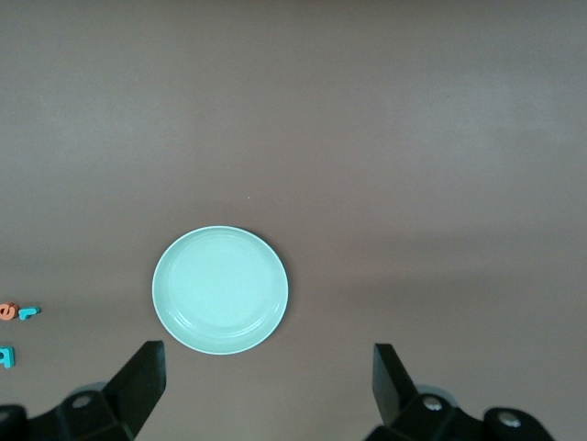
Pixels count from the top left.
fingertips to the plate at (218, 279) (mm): 395
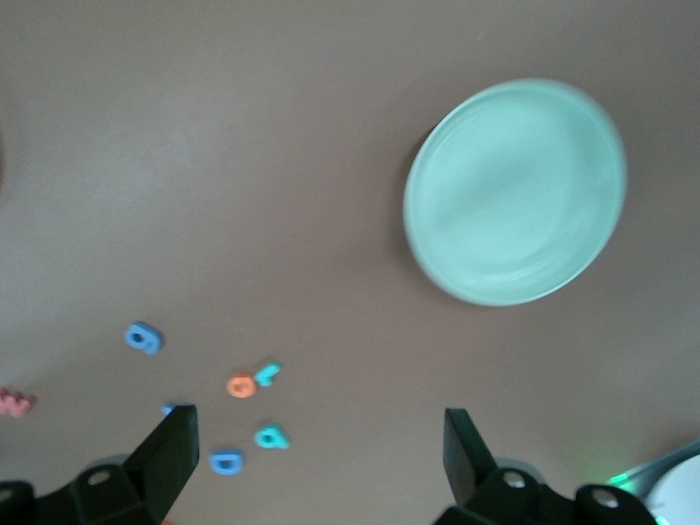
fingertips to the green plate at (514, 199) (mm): 310
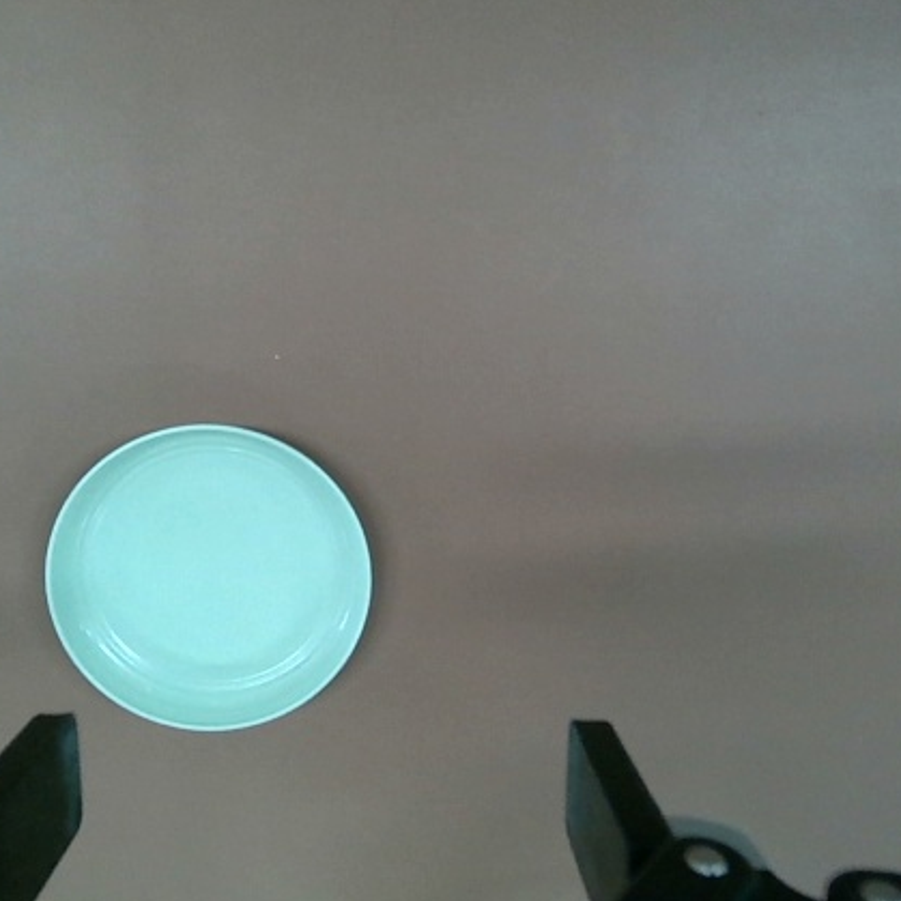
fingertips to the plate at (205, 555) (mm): 384
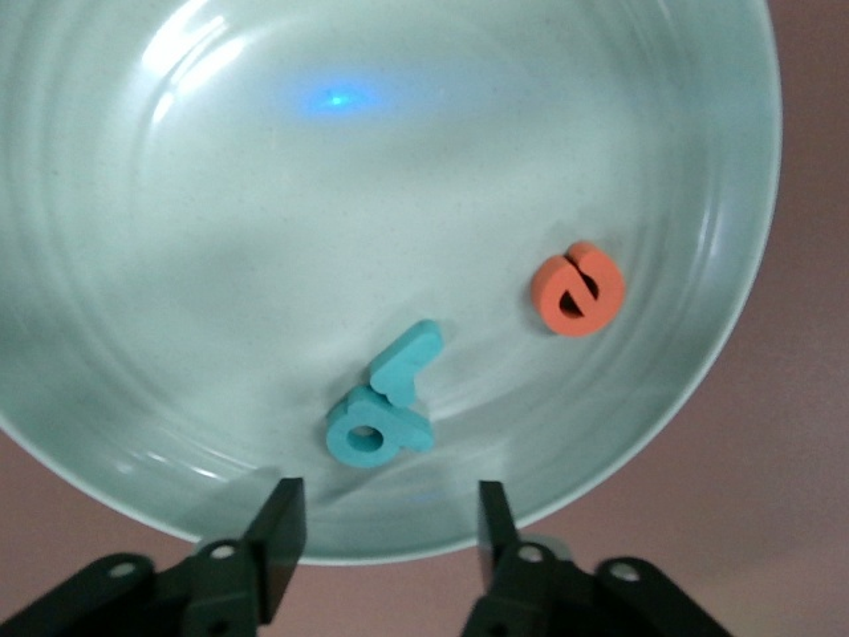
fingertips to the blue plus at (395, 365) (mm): 47
